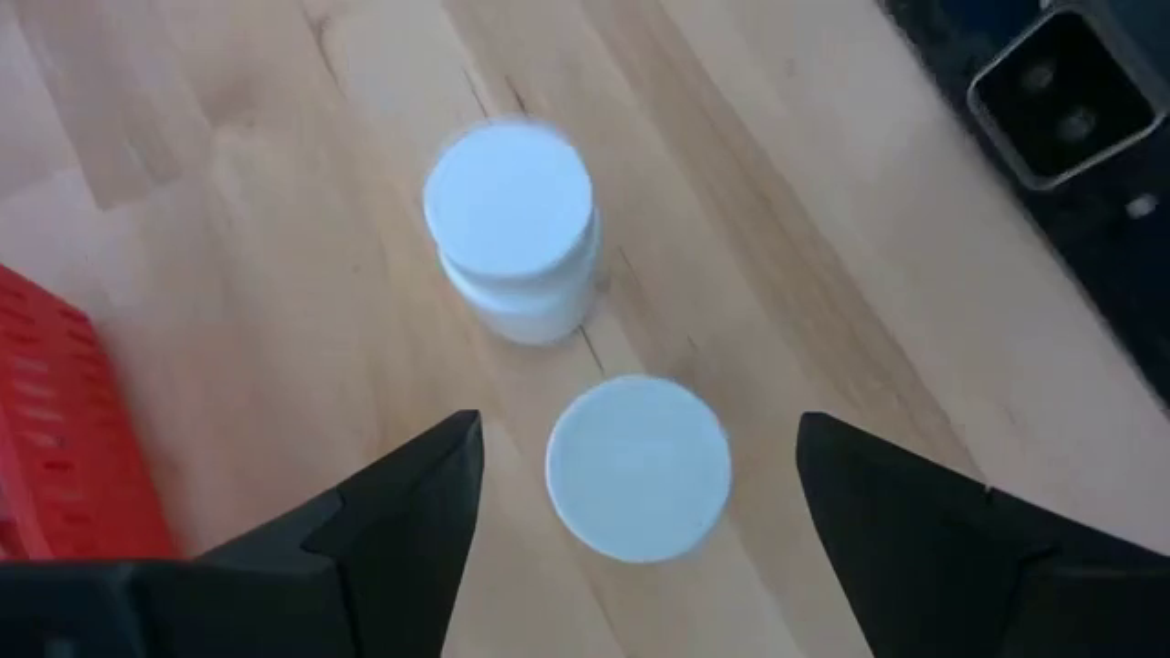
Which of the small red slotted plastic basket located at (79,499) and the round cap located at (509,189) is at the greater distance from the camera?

The small red slotted plastic basket.

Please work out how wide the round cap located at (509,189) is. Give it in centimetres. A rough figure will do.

3 centimetres.

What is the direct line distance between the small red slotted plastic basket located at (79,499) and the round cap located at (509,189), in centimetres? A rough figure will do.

13 centimetres.

